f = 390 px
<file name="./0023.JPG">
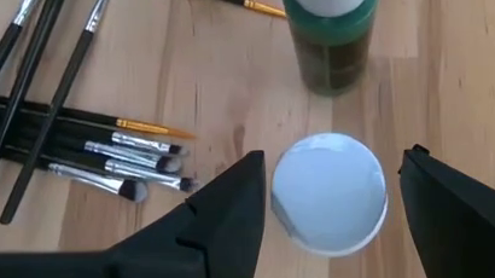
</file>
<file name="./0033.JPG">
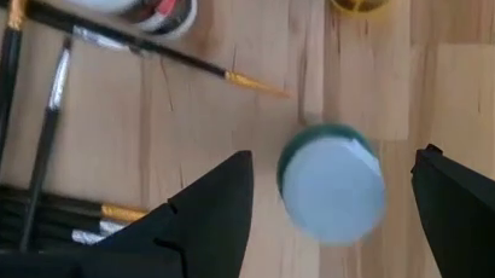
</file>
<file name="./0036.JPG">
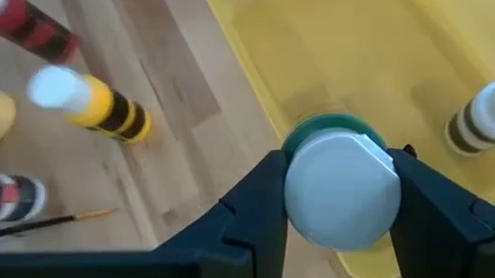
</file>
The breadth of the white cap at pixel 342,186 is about 26 millimetres.
